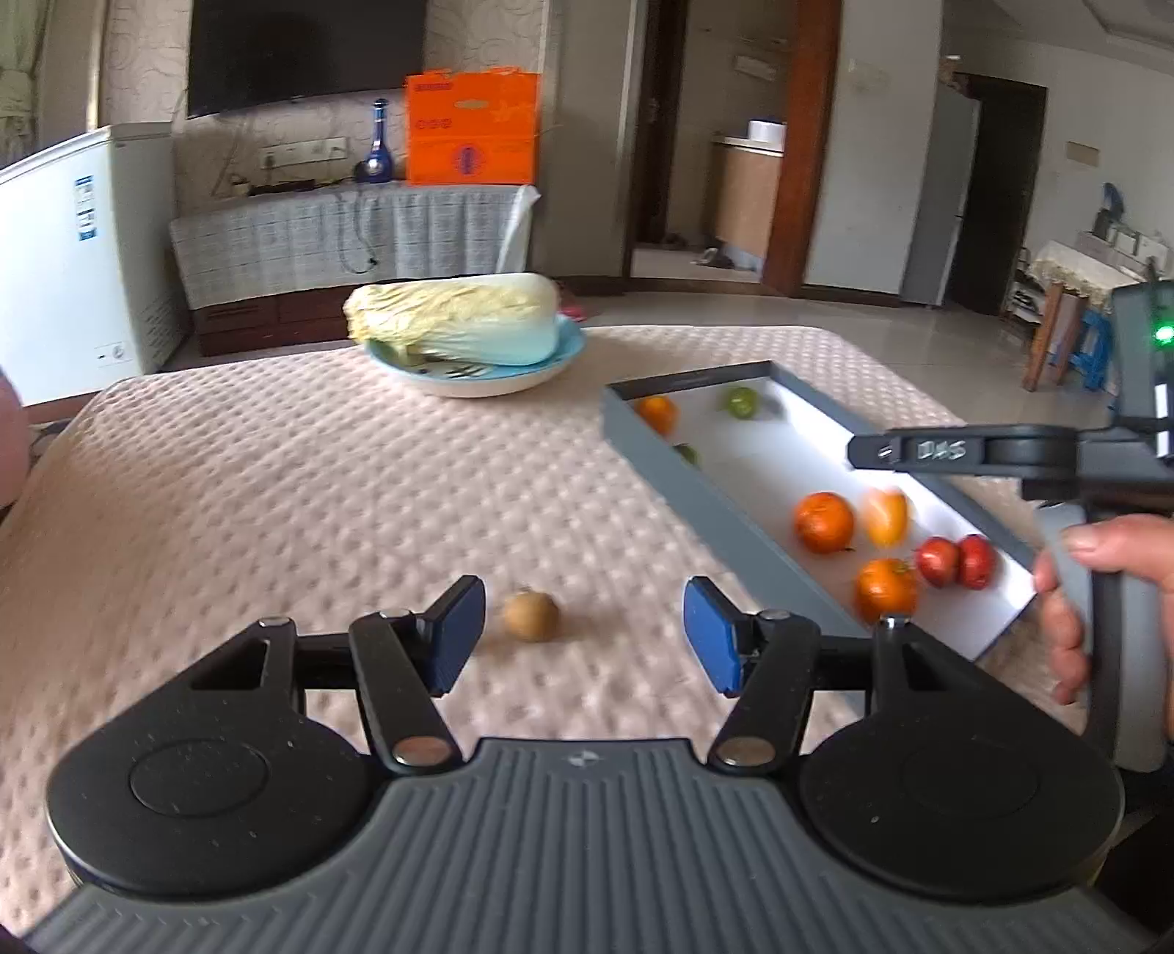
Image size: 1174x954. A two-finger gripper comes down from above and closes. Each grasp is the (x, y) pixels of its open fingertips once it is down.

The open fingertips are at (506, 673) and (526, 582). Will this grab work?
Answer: Yes

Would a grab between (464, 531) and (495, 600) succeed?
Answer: No

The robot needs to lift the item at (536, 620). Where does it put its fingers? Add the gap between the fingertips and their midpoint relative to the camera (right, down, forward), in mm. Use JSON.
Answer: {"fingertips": [[515, 580], [546, 680]], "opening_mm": 64, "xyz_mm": [-27, 80, 255]}

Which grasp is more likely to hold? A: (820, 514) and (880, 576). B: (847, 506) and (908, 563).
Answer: B

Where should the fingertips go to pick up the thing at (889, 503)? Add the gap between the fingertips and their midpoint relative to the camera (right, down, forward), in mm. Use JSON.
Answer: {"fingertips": [[857, 503], [900, 564]], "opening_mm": 60, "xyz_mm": [186, 46, 311]}

